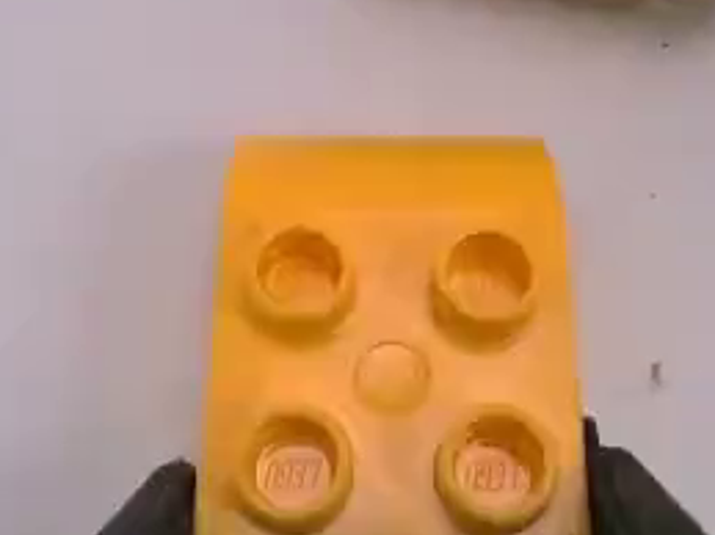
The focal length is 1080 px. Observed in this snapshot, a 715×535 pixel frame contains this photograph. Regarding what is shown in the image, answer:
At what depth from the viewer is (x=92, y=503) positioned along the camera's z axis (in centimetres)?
11.2

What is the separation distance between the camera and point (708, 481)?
113mm

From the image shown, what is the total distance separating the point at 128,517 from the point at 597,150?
7.2 cm

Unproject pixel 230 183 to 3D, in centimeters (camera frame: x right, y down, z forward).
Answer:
(-1.2, -0.8, 10.1)

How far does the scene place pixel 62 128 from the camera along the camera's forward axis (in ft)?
0.425

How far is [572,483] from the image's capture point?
0.088 m

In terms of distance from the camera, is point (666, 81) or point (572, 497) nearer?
point (572, 497)

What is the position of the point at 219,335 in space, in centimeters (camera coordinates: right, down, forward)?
(-1.2, 0.6, 9.4)

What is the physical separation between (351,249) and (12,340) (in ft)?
0.146

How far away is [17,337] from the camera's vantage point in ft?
0.391

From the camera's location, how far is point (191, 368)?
0.387 feet

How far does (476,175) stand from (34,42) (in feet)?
0.213

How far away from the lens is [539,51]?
5.27 inches

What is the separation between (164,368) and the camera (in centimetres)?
11.8

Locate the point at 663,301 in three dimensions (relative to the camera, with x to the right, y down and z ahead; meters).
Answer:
(0.034, 0.004, 0.120)

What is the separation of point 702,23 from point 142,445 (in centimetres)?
8.6

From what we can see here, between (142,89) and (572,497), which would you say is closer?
(572,497)

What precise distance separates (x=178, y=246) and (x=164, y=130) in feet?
0.051

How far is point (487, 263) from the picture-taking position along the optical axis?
3.75 inches
